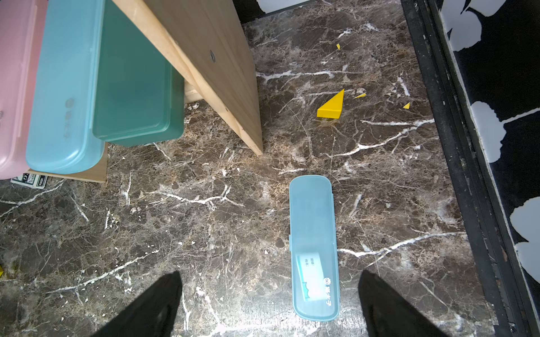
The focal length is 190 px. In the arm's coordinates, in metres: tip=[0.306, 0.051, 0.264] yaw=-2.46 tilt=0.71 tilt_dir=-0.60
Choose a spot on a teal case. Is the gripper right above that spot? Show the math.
Teal case: at (312, 239)
Going straight down, the gripper lands at: (302, 236)
Offset right in the image ≈ 0.017 m
Offset up in the image ≈ -0.005 m
Image right, in the arm's axes = (cos(yaw), sin(yaw)) = (cos(-2.46), sin(-2.46)) = (-0.777, -0.630)
Image up, in the arm's axes = (-sin(yaw), cos(yaw)) = (0.630, -0.777)
Move = offset right * image right + offset up * image up = 0.017 * (-0.777, -0.630) + (-0.005) * (0.630, -0.777) = (-0.016, -0.007) m
Goal = tip + move = (0.306, 0.051) + (-0.016, -0.007) = (0.290, 0.044) m
Length of the move = sqrt((-0.016)^2 + (-0.007)^2) = 0.017 m
Lined up (within 0.02 m)? 0.017 < 0.02, so yes
